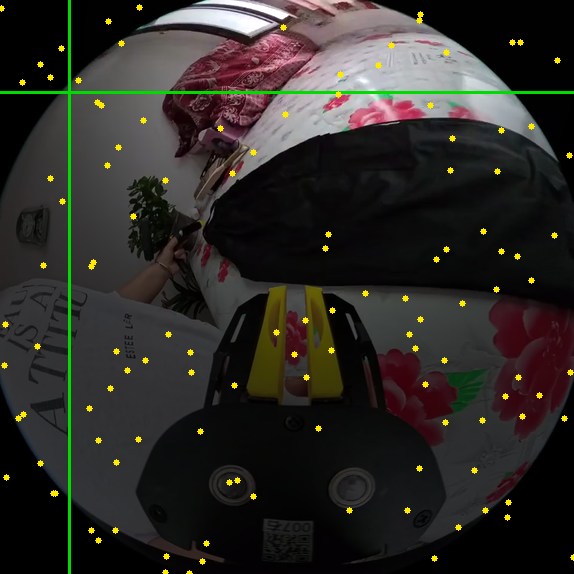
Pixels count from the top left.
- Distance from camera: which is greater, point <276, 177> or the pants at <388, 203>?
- point <276, 177>
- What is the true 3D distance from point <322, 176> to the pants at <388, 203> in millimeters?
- 124 millimeters
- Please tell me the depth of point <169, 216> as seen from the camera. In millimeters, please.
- 682 millimeters
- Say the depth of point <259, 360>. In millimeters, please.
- 71 millimeters
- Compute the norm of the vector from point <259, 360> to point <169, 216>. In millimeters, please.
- 955 millimeters
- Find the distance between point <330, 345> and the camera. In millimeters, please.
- 77 millimeters
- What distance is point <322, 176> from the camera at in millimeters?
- 222 millimeters
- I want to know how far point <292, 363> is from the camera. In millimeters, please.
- 236 millimeters
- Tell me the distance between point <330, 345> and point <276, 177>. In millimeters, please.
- 353 millimeters
